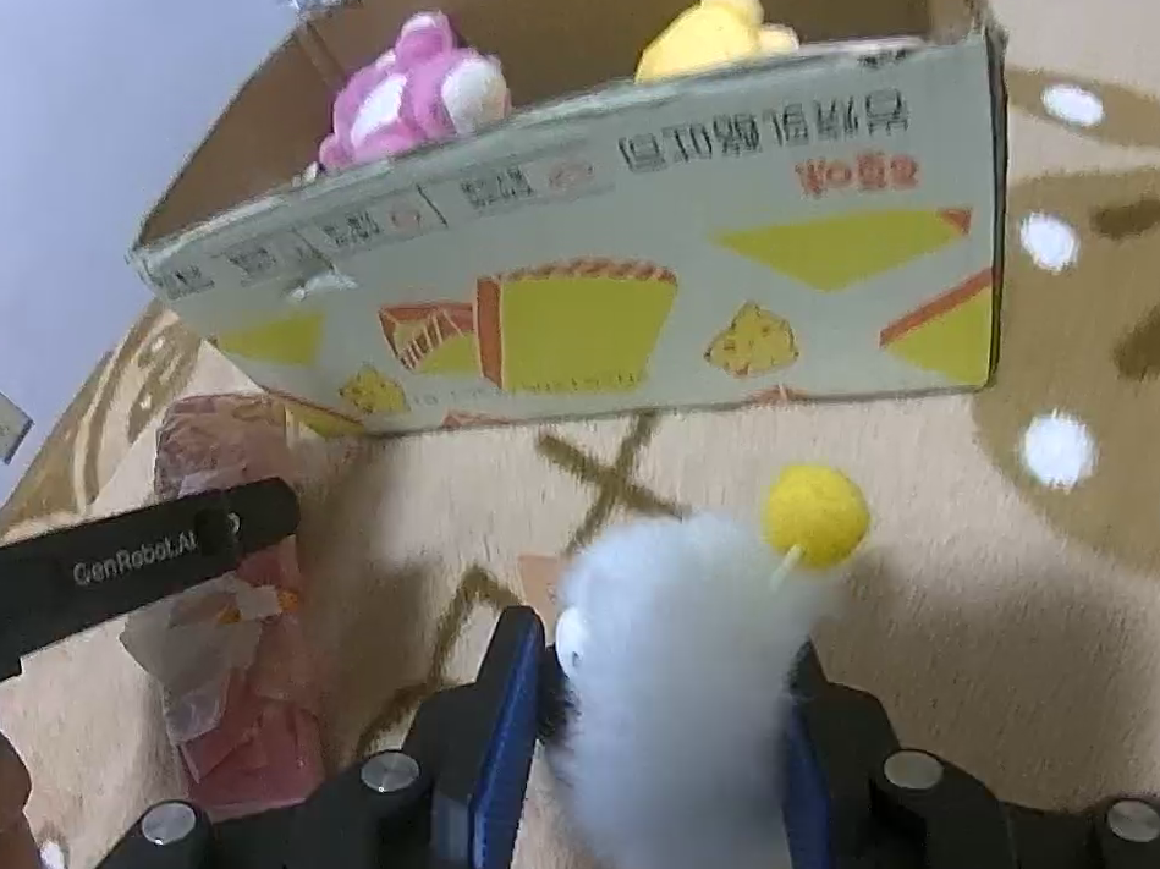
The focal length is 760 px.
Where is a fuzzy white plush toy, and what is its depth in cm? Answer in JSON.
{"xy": [683, 626], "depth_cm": 9.5}
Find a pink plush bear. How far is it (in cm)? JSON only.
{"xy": [432, 91], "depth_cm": 20.7}
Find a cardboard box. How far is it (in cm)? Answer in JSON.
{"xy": [791, 223], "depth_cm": 15.3}
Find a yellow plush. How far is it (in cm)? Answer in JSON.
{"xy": [724, 29], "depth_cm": 19.2}
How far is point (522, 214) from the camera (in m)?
0.16
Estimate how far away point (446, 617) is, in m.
0.21
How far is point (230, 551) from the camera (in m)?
0.15
